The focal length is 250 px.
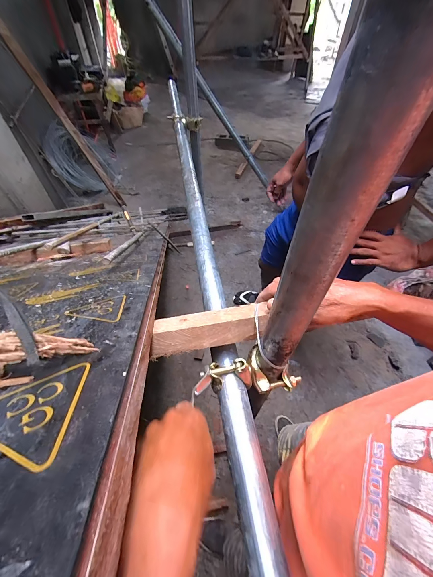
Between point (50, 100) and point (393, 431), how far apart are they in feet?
6.644

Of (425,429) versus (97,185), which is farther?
(97,185)

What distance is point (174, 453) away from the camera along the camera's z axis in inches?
8.11

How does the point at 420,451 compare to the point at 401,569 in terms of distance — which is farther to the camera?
the point at 420,451

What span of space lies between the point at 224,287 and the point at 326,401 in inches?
34.56

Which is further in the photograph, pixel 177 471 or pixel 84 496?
pixel 177 471

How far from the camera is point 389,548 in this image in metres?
0.201

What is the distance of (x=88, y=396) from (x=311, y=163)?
0.648m

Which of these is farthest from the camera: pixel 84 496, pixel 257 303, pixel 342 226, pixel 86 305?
pixel 257 303

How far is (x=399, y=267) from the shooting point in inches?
26.28

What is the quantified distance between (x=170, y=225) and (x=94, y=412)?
2.058m

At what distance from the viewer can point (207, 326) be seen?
0.372m

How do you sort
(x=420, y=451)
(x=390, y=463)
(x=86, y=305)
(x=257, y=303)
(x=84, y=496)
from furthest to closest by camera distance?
(x=257, y=303) → (x=86, y=305) → (x=390, y=463) → (x=420, y=451) → (x=84, y=496)

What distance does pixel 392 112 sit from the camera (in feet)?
0.383

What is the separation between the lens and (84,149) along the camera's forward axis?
168.6 centimetres

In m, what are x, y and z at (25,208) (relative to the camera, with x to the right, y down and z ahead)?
(-1.071, -0.449, 1.381)

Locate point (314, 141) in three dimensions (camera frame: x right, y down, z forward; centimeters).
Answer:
(22.2, -33.5, 56.7)

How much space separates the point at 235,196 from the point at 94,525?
2469mm

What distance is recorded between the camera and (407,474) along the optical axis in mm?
216

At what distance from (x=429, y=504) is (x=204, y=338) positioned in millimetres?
270

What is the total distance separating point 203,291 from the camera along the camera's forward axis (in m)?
0.511

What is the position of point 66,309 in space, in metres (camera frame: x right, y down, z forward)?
(-0.201, 0.027, 0.335)

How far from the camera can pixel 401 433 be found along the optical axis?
24.9 centimetres
